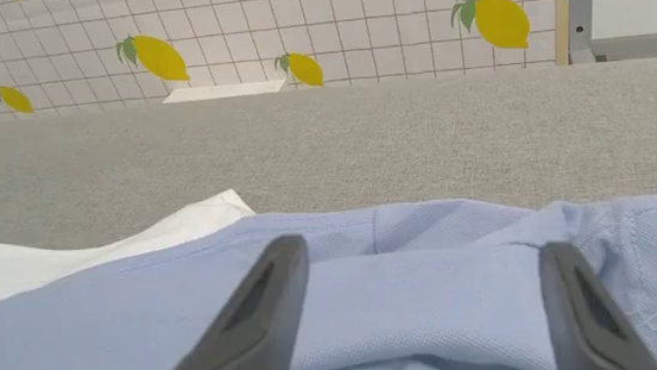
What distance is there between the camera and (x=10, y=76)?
1.167 meters

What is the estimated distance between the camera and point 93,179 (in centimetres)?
41.1

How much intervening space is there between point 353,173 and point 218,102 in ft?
0.592

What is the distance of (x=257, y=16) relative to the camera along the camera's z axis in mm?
971

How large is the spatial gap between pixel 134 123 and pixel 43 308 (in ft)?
0.885

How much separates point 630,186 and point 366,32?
2.351 feet

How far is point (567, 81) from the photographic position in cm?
38.8

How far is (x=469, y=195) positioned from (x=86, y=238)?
0.720ft

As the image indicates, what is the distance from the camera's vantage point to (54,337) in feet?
0.718

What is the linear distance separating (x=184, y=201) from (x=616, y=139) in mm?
250

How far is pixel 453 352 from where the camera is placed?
0.162 metres

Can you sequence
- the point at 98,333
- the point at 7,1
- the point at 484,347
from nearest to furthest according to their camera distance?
1. the point at 484,347
2. the point at 98,333
3. the point at 7,1

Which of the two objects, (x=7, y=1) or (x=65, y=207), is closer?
(x=65, y=207)

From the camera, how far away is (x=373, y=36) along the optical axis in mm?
944

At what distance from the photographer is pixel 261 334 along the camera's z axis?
3.28 inches

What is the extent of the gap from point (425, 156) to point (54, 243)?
22.1cm

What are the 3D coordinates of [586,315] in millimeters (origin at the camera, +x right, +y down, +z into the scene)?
(37, 19, 81)

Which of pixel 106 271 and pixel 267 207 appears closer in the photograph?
pixel 106 271

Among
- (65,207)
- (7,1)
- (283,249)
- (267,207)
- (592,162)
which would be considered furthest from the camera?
(7,1)

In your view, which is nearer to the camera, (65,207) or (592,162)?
(592,162)

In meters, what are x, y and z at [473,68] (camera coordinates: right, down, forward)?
(0.235, -0.188, 0.930)

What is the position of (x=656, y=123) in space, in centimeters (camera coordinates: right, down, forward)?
(18.8, -3.6, 31.7)

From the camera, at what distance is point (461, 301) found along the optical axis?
6.85 inches
